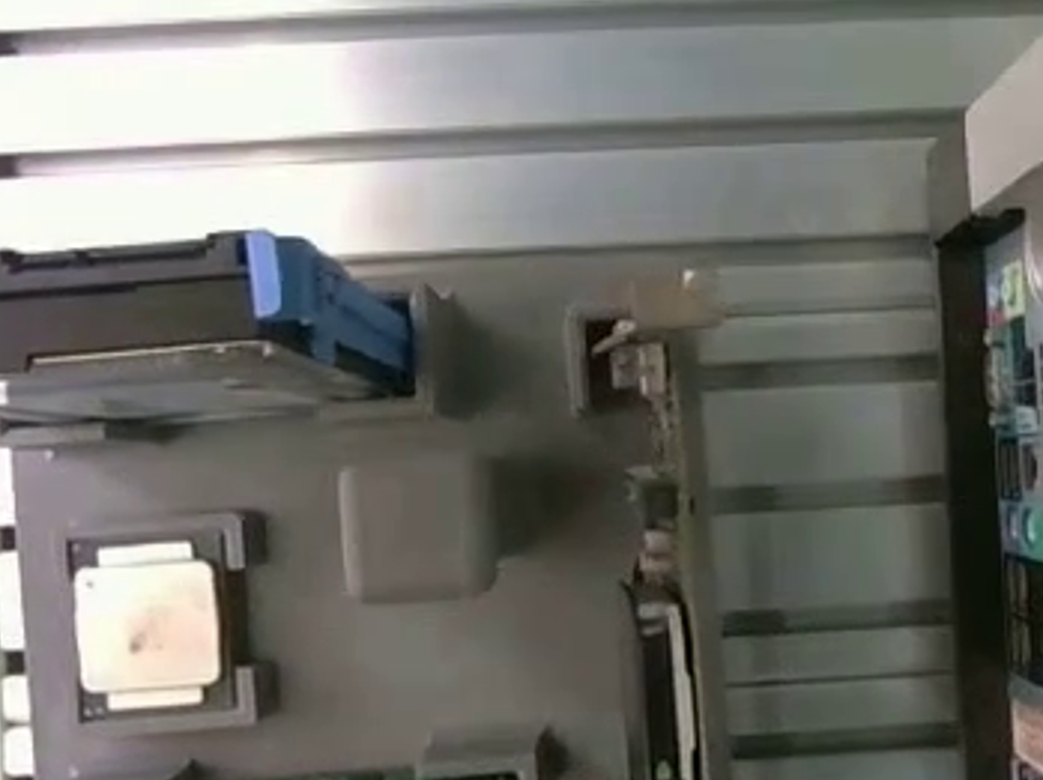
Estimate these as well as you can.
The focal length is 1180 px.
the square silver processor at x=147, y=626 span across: 4 cm
